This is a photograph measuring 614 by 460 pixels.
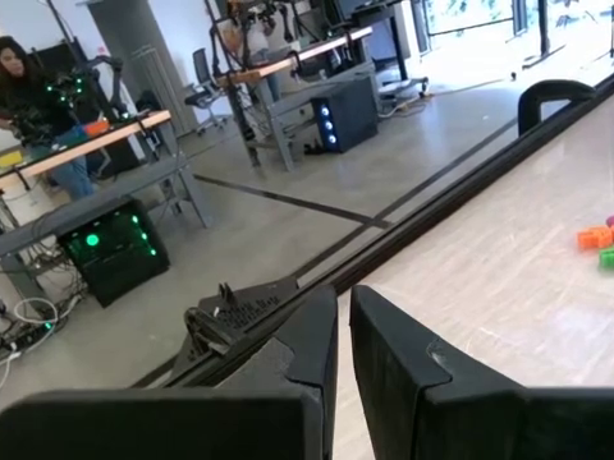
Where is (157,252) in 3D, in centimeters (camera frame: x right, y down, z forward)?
(-84.4, 12.7, 233.1)

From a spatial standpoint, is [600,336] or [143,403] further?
[600,336]

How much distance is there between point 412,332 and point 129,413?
55mm

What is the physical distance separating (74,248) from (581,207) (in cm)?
224.9

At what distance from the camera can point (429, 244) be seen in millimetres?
432

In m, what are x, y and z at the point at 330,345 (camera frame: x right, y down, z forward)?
(0.004, 0.020, 0.072)

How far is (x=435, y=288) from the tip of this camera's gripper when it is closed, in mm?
277

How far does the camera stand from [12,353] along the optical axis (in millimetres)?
1978

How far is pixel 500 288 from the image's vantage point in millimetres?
339

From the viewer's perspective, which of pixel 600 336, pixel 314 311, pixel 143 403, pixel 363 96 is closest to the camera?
pixel 143 403

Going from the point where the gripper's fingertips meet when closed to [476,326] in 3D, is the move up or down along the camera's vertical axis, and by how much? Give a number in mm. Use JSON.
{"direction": "down", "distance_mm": 52}

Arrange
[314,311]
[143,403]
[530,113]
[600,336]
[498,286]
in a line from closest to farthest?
[143,403] → [314,311] → [600,336] → [498,286] → [530,113]

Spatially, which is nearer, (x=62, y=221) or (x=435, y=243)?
(x=435, y=243)

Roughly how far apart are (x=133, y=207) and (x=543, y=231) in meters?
2.151

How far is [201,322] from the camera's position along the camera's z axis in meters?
0.362

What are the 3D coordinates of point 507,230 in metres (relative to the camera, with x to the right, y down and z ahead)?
(0.199, 0.001, 0.413)

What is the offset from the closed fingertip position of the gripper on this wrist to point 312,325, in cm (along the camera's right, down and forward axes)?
(-0.8, -0.2, -2.9)

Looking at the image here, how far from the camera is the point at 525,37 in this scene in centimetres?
364.0

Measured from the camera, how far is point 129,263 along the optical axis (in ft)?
7.420

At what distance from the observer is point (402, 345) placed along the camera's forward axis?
7.1 centimetres

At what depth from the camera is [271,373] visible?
61 millimetres

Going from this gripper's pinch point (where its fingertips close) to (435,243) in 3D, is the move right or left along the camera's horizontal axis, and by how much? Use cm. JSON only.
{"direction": "right", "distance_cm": 12.4}

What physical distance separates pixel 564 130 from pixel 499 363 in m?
0.467

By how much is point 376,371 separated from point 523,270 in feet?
1.060

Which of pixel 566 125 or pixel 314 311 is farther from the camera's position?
pixel 566 125

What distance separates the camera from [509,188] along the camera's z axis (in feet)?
1.612

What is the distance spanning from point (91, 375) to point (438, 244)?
1660 millimetres
